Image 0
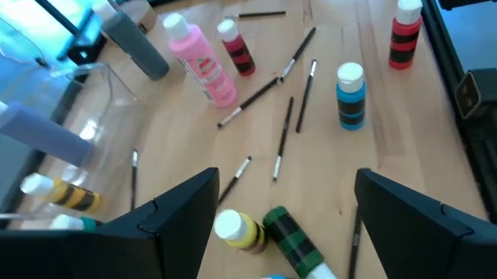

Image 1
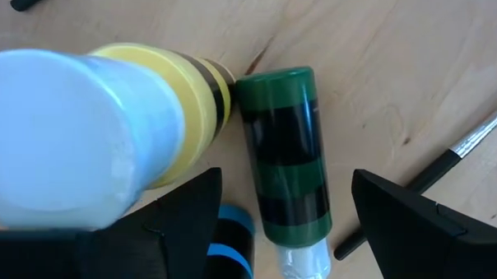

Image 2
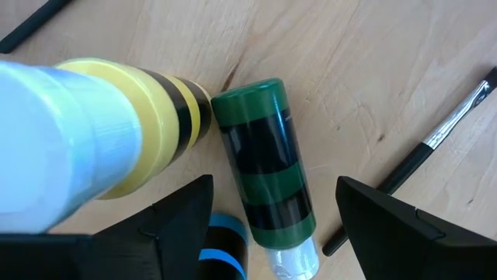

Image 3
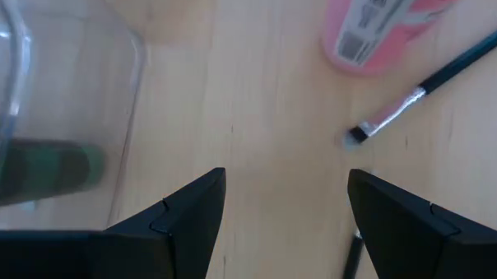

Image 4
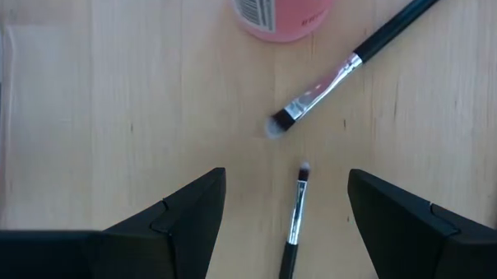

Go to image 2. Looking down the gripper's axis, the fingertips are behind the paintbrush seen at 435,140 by 1.1 inches.
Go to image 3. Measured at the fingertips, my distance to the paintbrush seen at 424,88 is 4.1 inches.
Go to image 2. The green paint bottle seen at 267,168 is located 0.3 inches from the end effector's fingertips.
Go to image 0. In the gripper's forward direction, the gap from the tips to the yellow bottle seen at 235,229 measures 4.0 inches.
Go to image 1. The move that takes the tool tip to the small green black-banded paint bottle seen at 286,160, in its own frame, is 0.0 inches to the left, 0.3 inches up and 0.0 inches forward.
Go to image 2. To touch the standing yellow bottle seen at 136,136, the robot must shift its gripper 1.4 inches to the left, 1.5 inches up and 1.7 inches back.
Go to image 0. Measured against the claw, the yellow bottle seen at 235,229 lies left.
